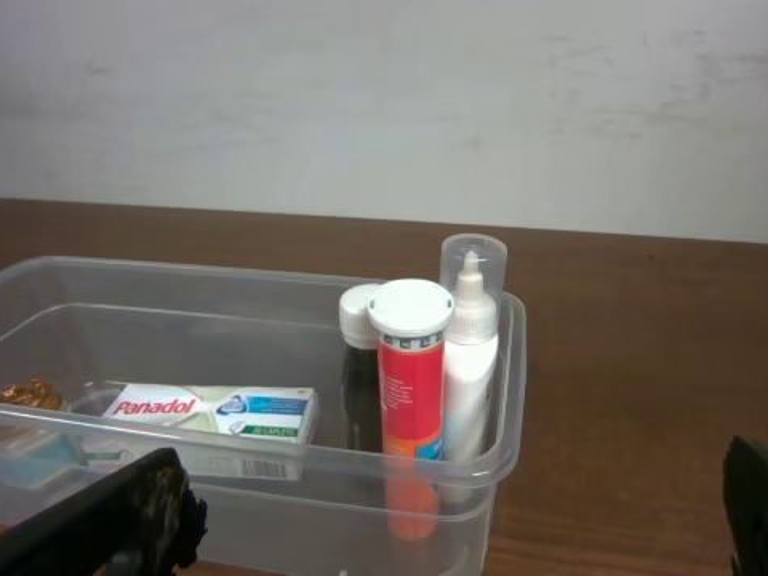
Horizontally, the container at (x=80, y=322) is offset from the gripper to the left.
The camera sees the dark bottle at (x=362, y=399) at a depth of 0.256 m.
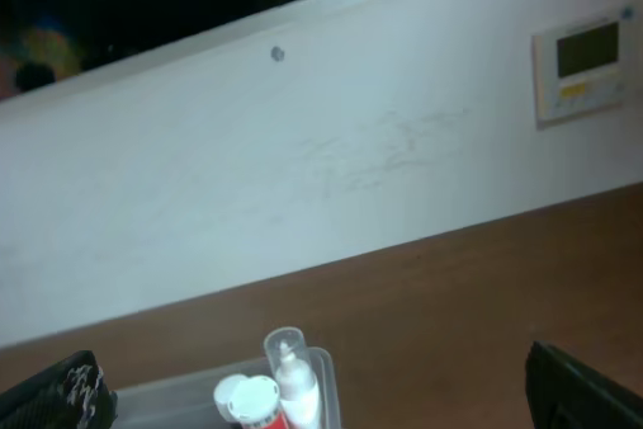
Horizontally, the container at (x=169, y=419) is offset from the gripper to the left.
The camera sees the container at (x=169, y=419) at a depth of 0.382 m.
